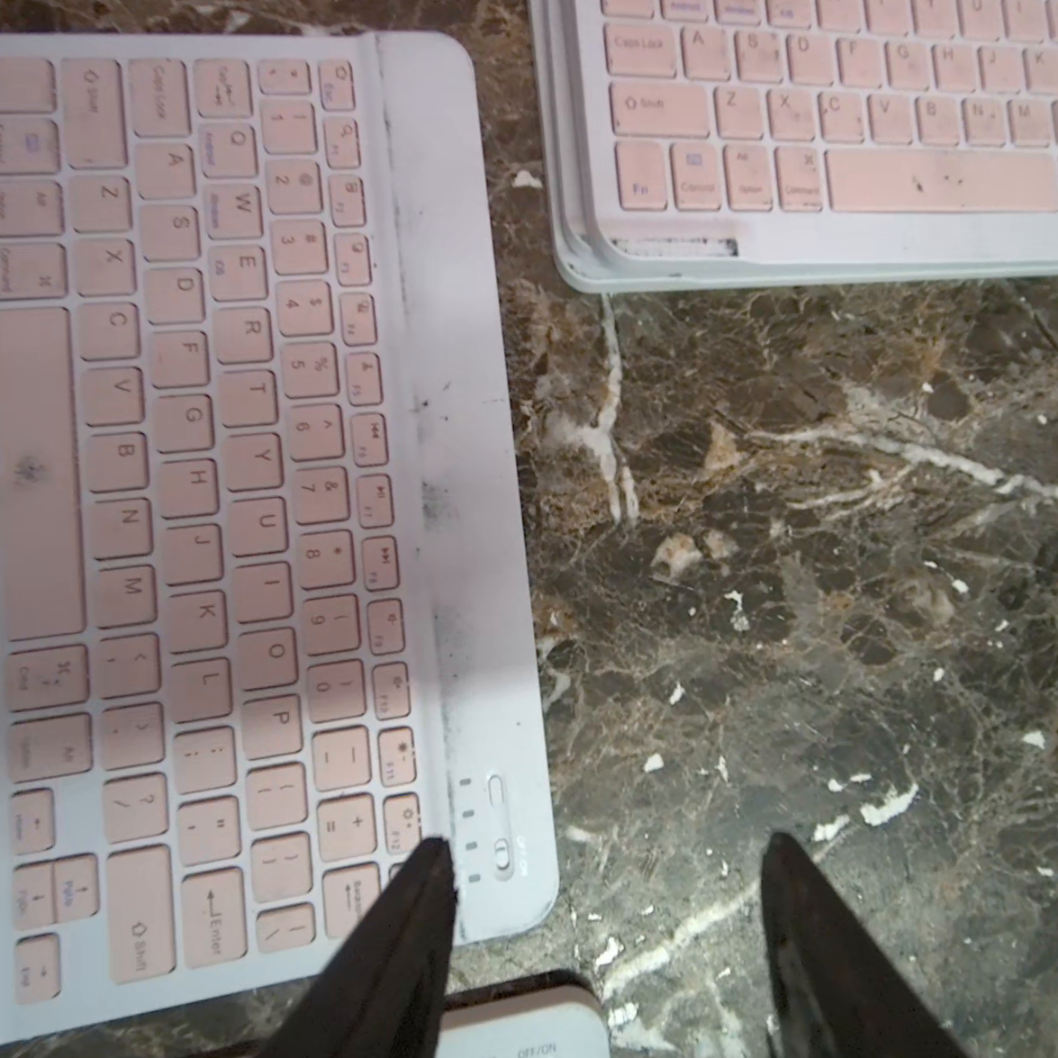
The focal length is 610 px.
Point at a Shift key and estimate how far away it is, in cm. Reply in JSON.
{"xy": [649, 106], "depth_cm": 18.8}
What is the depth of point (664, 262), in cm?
17.9
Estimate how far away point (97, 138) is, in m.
0.17
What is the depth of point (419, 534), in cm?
17.2
